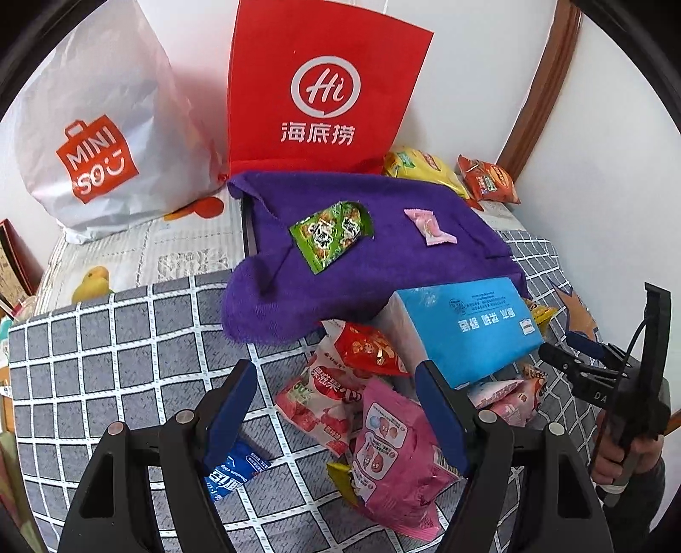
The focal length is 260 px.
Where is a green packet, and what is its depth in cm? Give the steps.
Pixel: (327, 233)
Opposite edges: (301, 251), (368, 212)
Span in pixels = √((368 − 301)² + (251 − 212)²) = 78 px
Physical span ≈ 8.3 cm
Distance = focal length × physical span ÷ span in pixels = 260 × 8.3 ÷ 78 = 27.7 cm
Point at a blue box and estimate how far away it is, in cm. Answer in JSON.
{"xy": [476, 327], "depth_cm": 18.7}
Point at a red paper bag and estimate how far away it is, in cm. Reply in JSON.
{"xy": [322, 77], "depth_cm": 22.4}
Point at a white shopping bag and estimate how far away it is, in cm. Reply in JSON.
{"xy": [147, 163], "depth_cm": 19.8}
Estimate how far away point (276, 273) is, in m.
0.246
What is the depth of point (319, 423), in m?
0.163
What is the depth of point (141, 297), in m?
0.190
